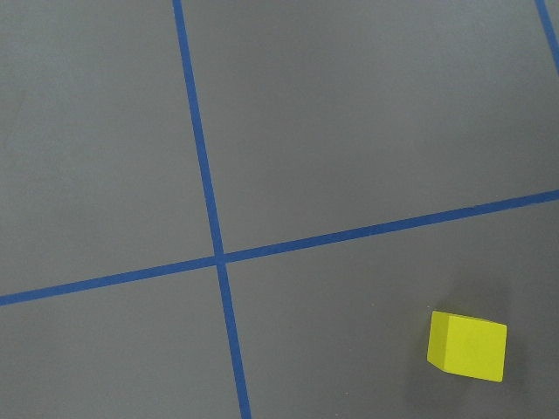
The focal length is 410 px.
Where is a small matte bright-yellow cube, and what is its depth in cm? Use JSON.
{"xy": [466, 345], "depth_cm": 34.6}
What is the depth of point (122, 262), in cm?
41.1
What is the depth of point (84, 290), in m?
0.41
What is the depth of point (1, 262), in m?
0.42
